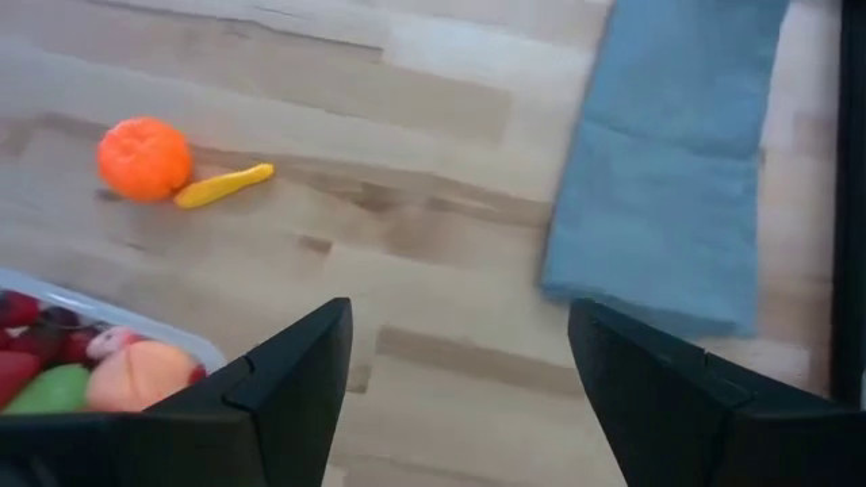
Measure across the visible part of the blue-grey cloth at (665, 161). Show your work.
Physical span ≈ 12.1 cm
Endpoints: (572, 152), (756, 171)
Span in pixels = √((756 − 572)² + (171 − 152)²) = 185 px
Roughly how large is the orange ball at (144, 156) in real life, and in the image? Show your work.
Physical span ≈ 5.2 cm
Endpoints: (144, 117), (144, 200)
Span in pixels = 200 − 117 = 83 px
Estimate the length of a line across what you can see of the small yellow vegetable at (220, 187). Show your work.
Physical span ≈ 6.4 cm
Endpoints: (174, 201), (272, 173)
Span in pixels = √((272 − 174)² + (201 − 173)²) = 102 px
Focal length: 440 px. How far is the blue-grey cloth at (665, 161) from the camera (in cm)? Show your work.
Distance = focal length × physical span ÷ span in pixels = 440 × 12.1 ÷ 185 = 28.8 cm
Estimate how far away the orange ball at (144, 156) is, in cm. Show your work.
Distance = focal length × physical span ÷ span in pixels = 440 × 5.2 ÷ 83 = 27.6 cm
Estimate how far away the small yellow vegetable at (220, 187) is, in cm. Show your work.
Distance = focal length × physical span ÷ span in pixels = 440 × 6.4 ÷ 102 = 27.6 cm
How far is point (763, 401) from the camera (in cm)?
6.0
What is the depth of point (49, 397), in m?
0.220
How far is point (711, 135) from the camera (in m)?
0.295
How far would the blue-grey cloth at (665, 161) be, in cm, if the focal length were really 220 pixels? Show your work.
Distance = focal length × physical span ÷ span in pixels = 220 × 12.1 ÷ 185 = 14.4 cm
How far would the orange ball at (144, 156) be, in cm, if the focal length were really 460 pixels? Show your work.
Distance = focal length × physical span ÷ span in pixels = 460 × 5.2 ÷ 83 = 28.8 cm
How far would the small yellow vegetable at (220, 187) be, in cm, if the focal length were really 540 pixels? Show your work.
Distance = focal length × physical span ÷ span in pixels = 540 × 6.4 ÷ 102 = 33.9 cm
